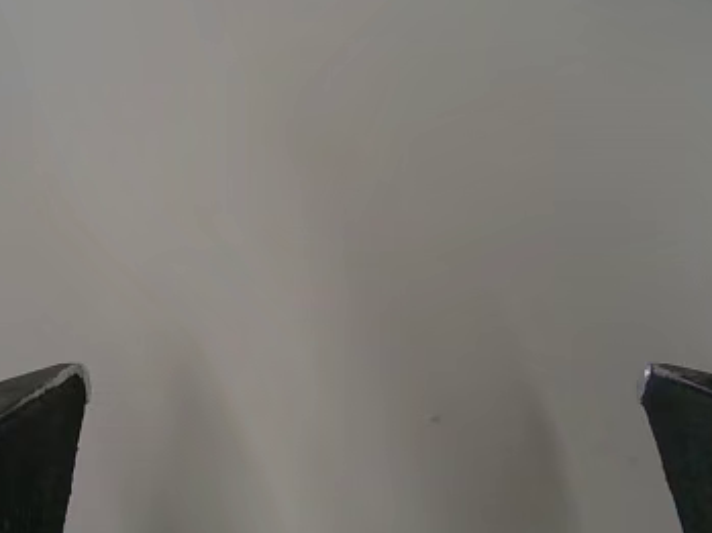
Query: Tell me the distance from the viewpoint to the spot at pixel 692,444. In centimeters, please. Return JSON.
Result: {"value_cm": 9.0}
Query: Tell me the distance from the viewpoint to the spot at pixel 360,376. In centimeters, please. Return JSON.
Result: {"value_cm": 12.9}
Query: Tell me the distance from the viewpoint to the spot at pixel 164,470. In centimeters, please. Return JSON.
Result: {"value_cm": 12.7}
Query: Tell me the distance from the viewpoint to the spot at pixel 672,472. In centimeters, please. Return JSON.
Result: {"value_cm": 9.4}
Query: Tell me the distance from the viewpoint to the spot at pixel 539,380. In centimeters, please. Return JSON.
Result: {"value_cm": 12.6}
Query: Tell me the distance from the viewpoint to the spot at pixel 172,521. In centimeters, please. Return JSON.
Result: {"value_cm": 12.5}
